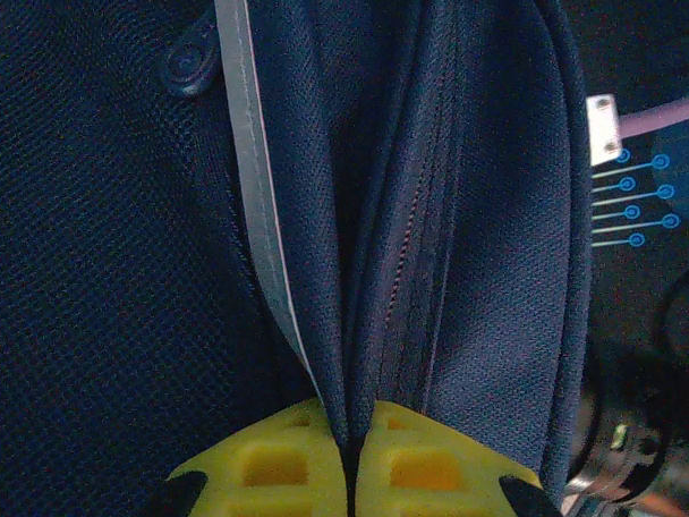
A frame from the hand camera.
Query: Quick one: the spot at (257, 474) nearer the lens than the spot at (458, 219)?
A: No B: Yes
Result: B
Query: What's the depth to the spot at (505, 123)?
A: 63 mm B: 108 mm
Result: B
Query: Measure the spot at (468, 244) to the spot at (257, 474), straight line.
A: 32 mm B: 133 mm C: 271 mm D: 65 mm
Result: D
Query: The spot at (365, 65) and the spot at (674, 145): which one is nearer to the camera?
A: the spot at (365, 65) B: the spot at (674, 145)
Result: A
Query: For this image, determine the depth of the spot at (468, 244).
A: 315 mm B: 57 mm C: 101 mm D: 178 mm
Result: C
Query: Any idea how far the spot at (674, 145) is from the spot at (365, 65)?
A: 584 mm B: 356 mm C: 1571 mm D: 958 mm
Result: A
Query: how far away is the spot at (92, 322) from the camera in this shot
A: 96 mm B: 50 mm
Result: A
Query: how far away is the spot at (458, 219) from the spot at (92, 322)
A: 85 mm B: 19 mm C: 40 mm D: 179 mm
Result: A
